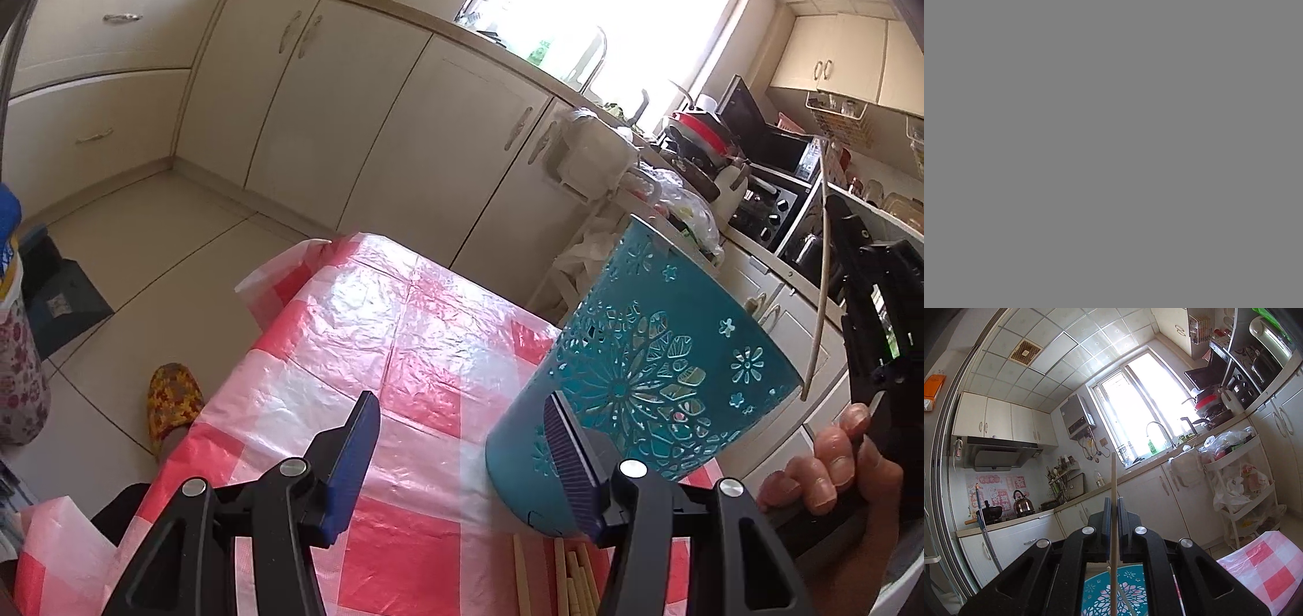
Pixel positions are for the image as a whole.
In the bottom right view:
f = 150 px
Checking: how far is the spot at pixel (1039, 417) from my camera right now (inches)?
74.9 inches
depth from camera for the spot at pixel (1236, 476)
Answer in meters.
0.531 meters
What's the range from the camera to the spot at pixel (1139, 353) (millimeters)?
1611 millimeters
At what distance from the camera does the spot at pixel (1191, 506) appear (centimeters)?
83.0 centimeters
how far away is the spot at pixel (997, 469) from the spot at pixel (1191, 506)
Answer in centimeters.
207.1 centimeters
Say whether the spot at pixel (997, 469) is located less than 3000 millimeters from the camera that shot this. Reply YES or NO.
YES
